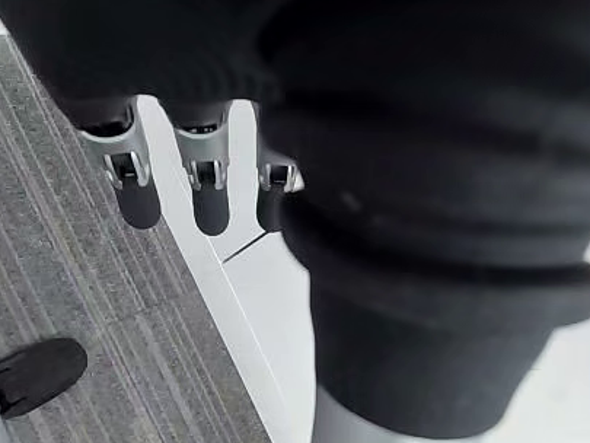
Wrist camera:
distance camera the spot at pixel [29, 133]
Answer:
61.5cm
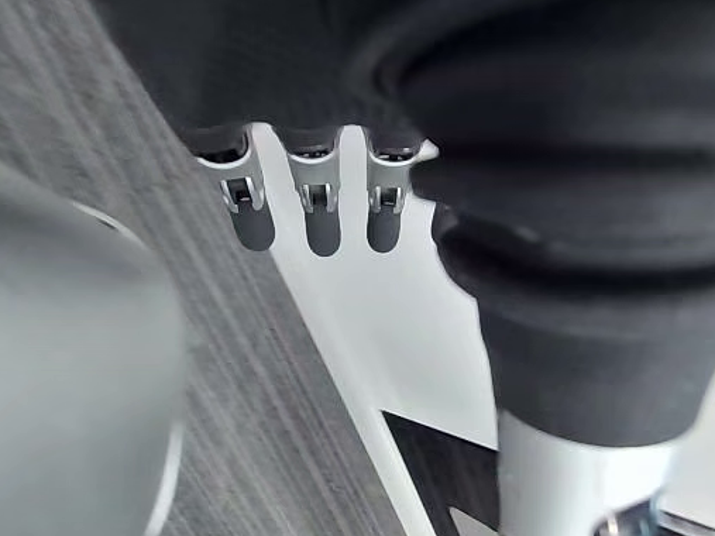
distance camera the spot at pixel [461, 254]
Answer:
7.3cm
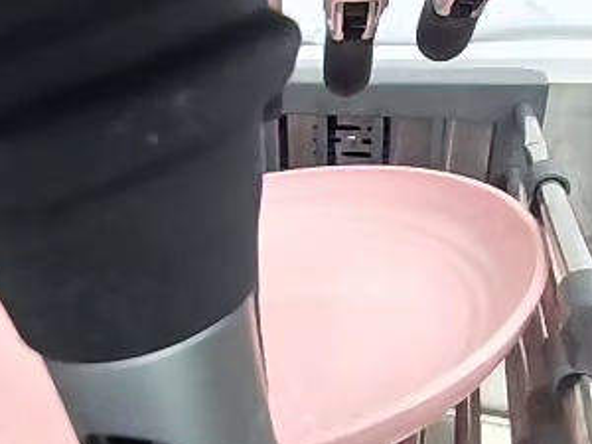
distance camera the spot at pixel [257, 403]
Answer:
7.3cm
